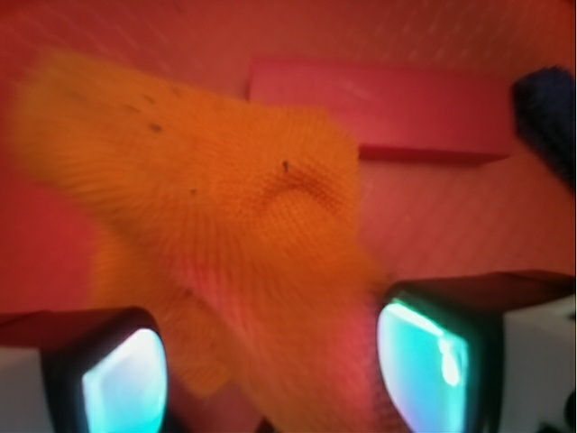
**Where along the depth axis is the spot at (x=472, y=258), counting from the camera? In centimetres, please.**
10.8 cm

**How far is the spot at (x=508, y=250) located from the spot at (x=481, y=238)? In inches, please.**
0.5 in

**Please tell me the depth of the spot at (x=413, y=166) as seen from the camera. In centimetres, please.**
10.8 cm

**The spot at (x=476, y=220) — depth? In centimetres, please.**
10.9 cm

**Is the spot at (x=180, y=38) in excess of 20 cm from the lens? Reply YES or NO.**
NO

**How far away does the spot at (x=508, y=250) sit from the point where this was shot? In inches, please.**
4.3 in

